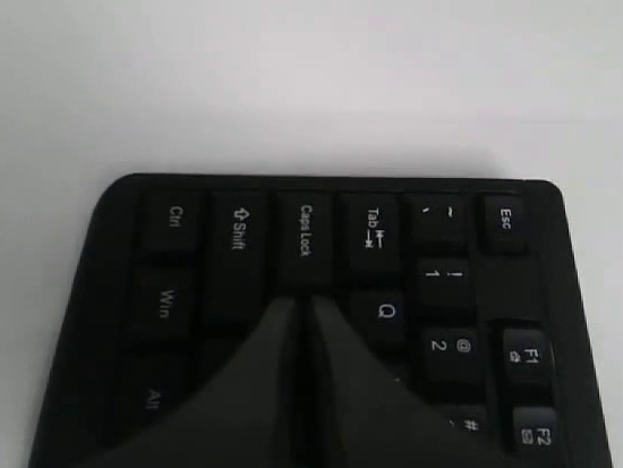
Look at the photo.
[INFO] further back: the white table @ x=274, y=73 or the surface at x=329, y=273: the white table @ x=274, y=73
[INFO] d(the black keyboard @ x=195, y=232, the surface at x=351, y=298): 0.047 m
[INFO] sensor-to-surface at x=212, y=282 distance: 0.151 m
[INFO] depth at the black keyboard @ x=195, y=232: 0.156 m
